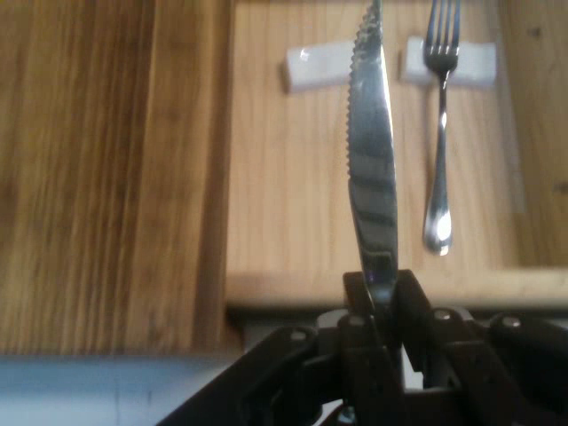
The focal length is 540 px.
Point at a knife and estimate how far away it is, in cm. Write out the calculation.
Position in the image: (369, 122)
Edge pixels: (348, 153), (393, 152)
Size in pixels = √((393 − 348)² + (153 − 152)²) = 45 px
Actual size ≈ 1.3 cm
Distance from the camera = focal length × actual size ÷ size in pixels = 540 × 1.3 ÷ 45 = 15.6 cm
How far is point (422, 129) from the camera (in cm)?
44.9
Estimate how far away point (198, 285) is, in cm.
29.3
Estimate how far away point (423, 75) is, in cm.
45.1
